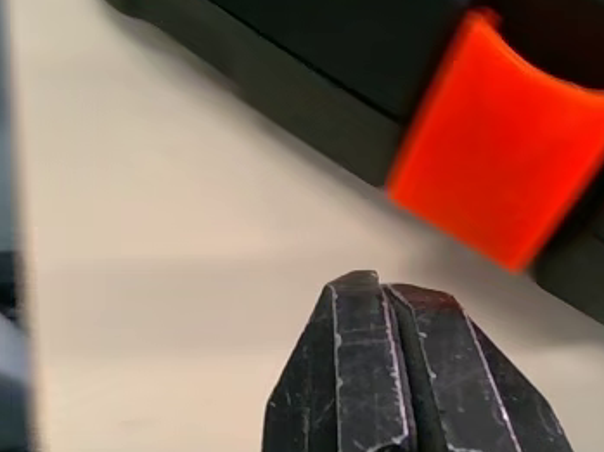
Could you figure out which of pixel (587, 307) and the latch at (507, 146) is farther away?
Pixel (587, 307).
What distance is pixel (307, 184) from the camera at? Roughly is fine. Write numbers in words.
Fifteen centimetres.
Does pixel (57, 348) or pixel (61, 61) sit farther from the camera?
Pixel (61, 61).
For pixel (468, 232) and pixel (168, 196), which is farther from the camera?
Pixel (168, 196).
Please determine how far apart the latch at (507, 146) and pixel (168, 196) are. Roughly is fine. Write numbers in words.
Seven centimetres.
